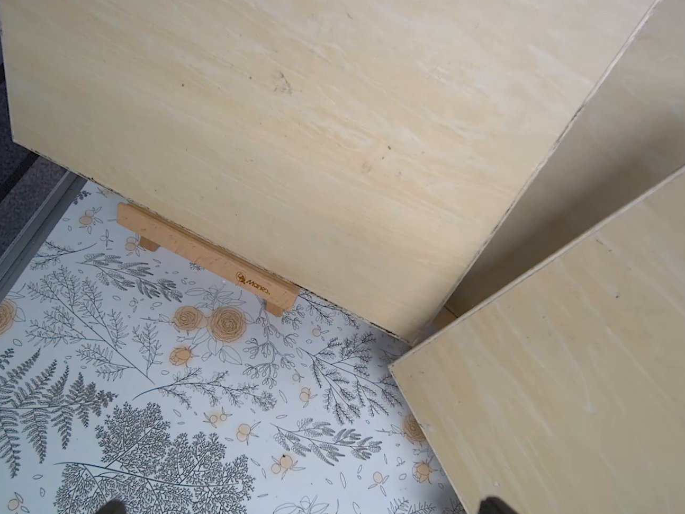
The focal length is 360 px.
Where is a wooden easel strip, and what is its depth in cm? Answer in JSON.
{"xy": [210, 256], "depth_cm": 34.4}
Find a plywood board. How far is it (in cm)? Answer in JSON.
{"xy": [606, 400], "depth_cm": 22.5}
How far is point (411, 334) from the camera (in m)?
0.349
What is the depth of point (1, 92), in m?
0.350
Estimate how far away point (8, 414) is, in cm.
30.3
